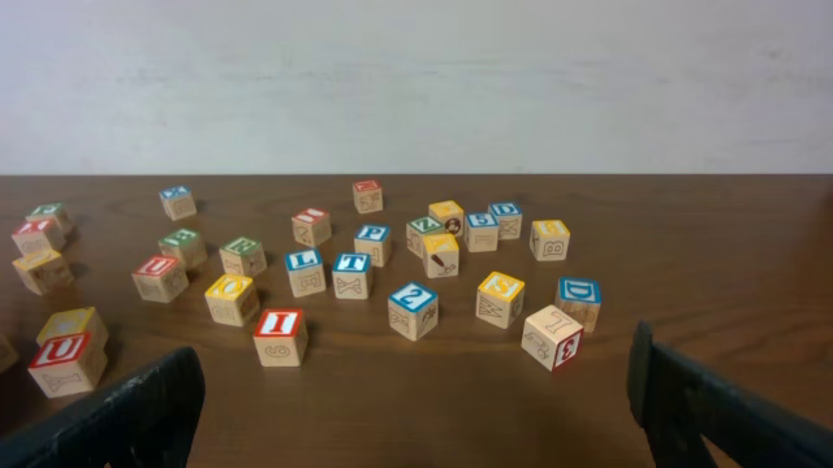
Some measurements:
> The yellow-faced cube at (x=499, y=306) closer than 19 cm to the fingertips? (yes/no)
no
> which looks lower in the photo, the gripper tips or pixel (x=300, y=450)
pixel (x=300, y=450)
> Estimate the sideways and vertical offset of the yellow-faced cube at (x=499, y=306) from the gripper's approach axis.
right 6.8 cm, down 12.4 cm
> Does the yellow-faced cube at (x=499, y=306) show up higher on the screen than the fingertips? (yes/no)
yes
